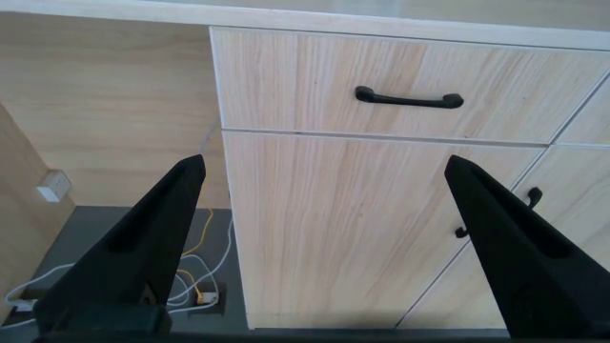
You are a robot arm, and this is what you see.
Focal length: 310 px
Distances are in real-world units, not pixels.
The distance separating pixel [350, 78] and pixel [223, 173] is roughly 86.4 cm.
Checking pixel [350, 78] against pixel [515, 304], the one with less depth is pixel [515, 304].
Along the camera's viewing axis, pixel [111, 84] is 89.2 cm out.
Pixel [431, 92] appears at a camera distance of 37.8 cm.
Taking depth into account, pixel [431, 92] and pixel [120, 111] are 91.5 cm apart.
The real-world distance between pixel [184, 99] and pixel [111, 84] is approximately 19.6 cm.
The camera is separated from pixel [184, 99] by 92.8 cm.
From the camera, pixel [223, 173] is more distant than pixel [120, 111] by 18.7 cm.
